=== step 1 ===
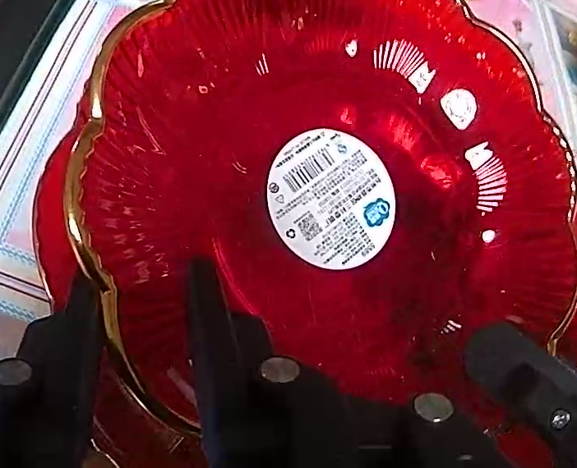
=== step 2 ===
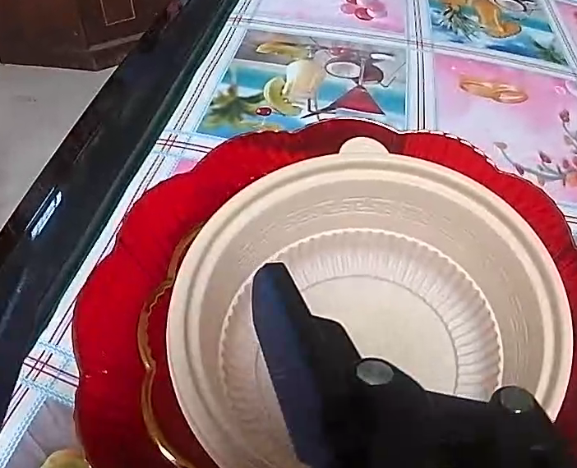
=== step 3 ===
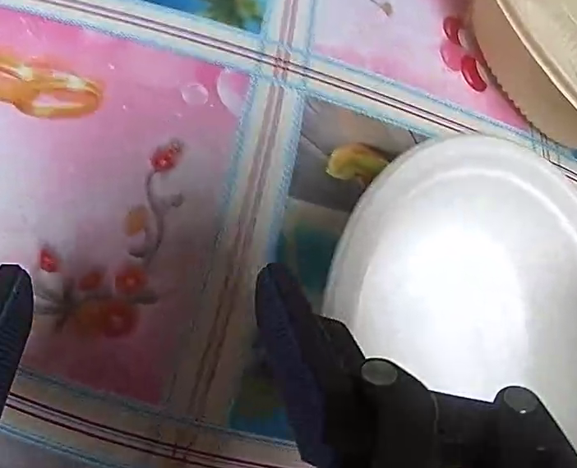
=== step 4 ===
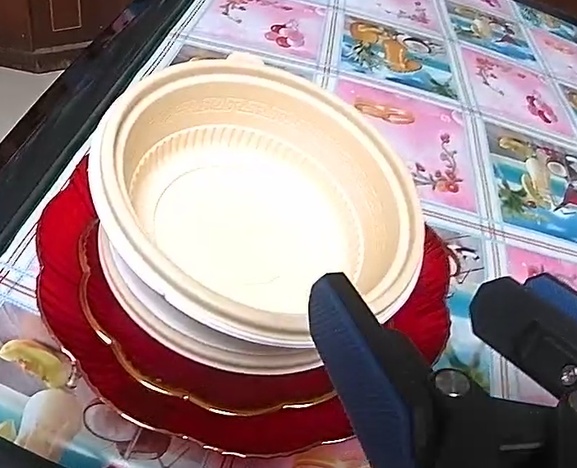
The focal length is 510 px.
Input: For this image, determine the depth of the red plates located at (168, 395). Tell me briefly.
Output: 198 mm.
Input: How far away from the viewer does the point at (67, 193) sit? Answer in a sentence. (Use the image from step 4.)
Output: I'd say 237 mm.
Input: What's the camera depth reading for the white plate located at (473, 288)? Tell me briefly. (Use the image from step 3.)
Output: Estimated at 182 mm.
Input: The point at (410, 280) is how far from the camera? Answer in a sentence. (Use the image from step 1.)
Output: The camera is 159 mm from the point at (410, 280).
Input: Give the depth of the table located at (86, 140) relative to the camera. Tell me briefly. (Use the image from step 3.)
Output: 164 mm from the camera.
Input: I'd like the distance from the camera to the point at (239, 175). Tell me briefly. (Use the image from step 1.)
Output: 143 mm, roughly.
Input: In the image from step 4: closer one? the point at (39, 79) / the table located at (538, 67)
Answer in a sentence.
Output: That would be the table located at (538, 67).
